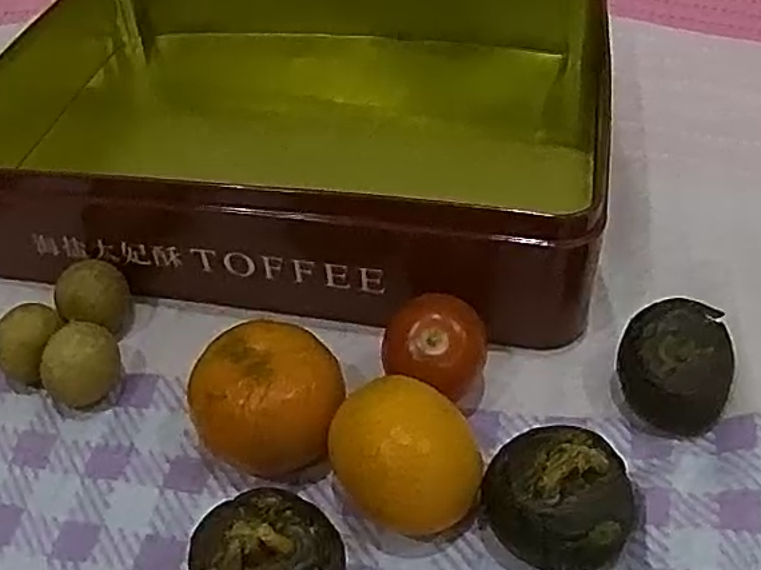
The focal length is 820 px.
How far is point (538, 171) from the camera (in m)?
0.298
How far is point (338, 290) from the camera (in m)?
0.249
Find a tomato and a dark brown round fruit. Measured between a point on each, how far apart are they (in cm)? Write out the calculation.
Tomato: at (437, 338), depth ~ 21.7 cm
Dark brown round fruit: at (562, 506), depth ~ 18.8 cm
Difference across the image ~ 4.9 cm
Depth difference = 21.7 - 18.8 = 2.9 cm
Total distance = sqrt(difference across the image**2 + depth difference**2) = sqrt(4.9**2 + 2.9**2) = 5.7 cm
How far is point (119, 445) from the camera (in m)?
0.238
